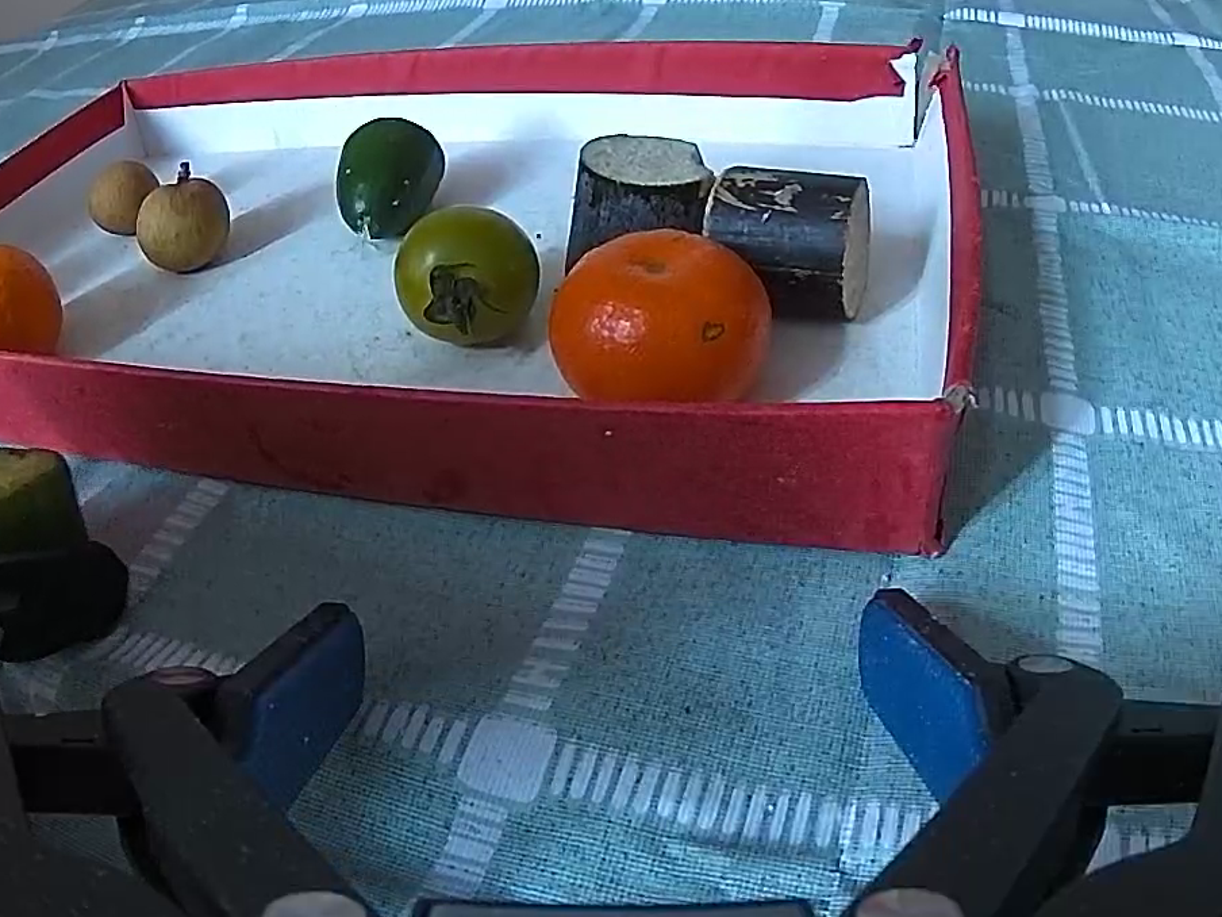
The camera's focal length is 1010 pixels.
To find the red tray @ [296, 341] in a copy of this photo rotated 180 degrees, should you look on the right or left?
right
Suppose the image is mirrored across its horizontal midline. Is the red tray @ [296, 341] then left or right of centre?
left
